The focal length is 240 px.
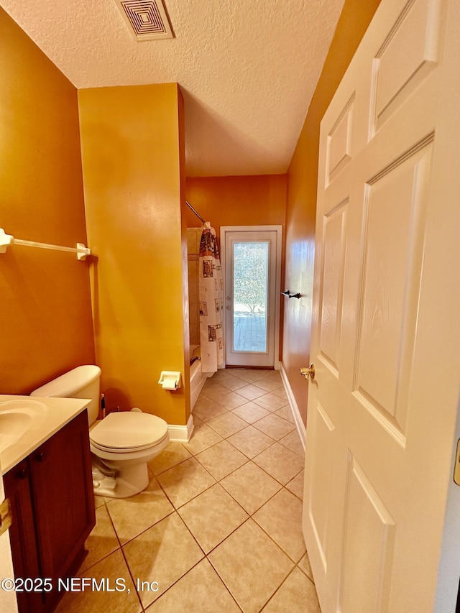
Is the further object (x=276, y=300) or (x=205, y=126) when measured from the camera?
(x=276, y=300)

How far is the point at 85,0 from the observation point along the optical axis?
1139 millimetres

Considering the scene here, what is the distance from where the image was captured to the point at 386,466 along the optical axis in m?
0.54

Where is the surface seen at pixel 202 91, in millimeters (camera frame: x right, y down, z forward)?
(-199, -1546, 1691)

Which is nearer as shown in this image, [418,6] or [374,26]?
[418,6]

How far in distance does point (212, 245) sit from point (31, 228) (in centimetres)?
170

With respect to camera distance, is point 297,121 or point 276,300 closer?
point 297,121

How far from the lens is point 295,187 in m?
2.44

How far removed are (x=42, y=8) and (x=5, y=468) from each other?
6.73 feet

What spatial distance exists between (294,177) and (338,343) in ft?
7.54

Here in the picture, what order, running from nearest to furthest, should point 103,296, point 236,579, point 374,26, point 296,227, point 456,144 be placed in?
point 456,144 → point 374,26 → point 236,579 → point 103,296 → point 296,227

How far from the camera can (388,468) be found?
1.73 feet

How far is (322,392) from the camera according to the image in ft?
3.22

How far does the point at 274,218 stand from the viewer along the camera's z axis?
316cm

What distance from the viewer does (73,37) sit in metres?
1.32

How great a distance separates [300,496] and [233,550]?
52cm

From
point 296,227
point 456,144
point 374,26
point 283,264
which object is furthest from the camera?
point 283,264

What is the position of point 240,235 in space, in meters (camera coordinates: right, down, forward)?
(0.14, -0.98, 3.25)

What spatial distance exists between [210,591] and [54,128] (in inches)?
104

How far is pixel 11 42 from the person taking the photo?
123cm

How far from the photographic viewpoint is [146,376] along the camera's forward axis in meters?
1.91

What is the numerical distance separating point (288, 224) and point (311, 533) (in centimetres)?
278

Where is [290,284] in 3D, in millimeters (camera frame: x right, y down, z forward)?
(698, -259, 2736)
